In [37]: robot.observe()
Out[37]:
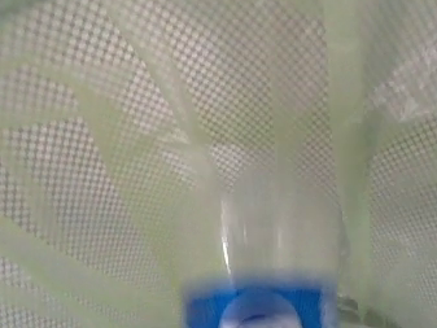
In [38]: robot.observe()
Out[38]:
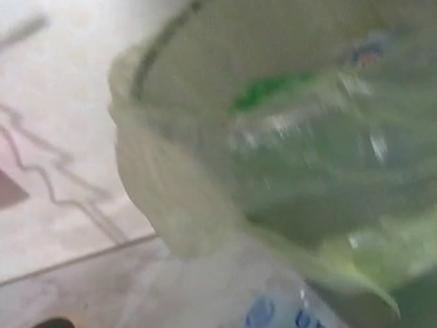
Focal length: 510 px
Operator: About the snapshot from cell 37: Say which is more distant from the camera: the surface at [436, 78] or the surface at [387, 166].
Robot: The surface at [387, 166].
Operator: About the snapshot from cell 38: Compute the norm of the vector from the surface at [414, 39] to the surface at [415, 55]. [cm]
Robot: About 0.8 centimetres.
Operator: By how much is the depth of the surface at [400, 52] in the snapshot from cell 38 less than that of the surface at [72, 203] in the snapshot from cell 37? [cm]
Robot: 2.5 centimetres.
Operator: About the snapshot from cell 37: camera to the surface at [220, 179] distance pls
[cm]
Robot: About 22.0 centimetres.
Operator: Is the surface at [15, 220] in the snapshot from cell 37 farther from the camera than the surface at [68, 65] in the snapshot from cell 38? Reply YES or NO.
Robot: NO.
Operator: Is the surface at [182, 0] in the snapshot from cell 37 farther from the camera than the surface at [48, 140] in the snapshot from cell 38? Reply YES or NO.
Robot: NO.
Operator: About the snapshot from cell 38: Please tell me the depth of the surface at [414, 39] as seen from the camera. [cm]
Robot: About 16.0 centimetres.
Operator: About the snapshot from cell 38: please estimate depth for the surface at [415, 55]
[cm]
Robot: About 15.5 centimetres.
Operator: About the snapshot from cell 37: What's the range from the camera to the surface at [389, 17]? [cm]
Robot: About 16.0 centimetres.
